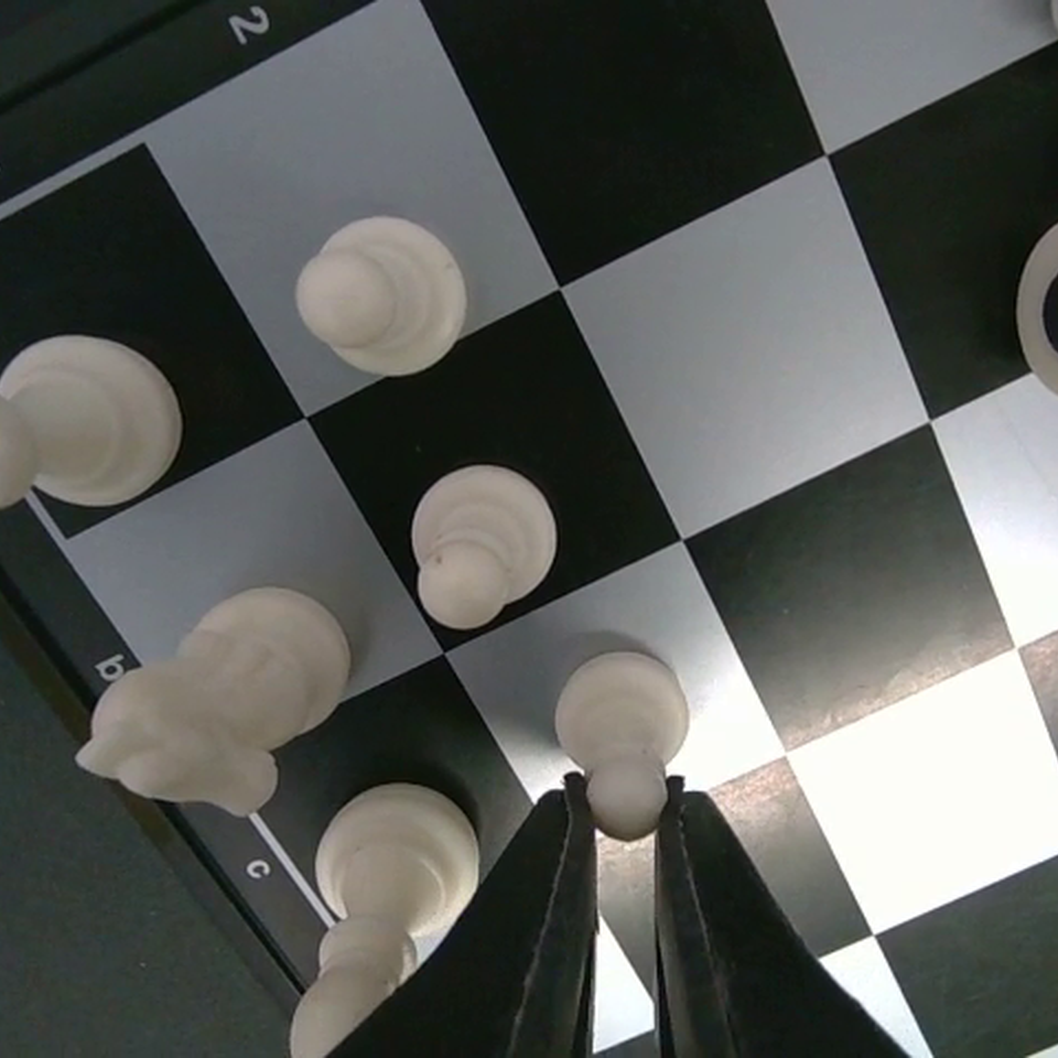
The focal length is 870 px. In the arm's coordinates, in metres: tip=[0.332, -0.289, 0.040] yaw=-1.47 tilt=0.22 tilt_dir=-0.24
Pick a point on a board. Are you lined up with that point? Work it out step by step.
Board: at (959, 607)
Where the gripper would land: (628, 833)
Error right in the image ≈ 0.041 m
Error up in the image ≈ 0.022 m
Image right, in the arm's axes = (cos(yaw), sin(yaw)) = (cos(-1.47), sin(-1.47)) = (0.101, -0.995)
Image up, in the arm's axes = (-sin(yaw), cos(yaw)) = (0.995, 0.101)
Move = error right * image right + error up * image up = 0.041 * (0.101, -0.995) + 0.022 * (0.995, 0.101) = (0.026, -0.039) m
New position = tip + move = (0.332, -0.289) + (0.026, -0.039) = (0.358, -0.328) m
Distance to move = sqrt(0.026^2 + (-0.039)^2) = 0.047 m
Lined up (within 0.02 m)? 0.047 >= 0.02, so no
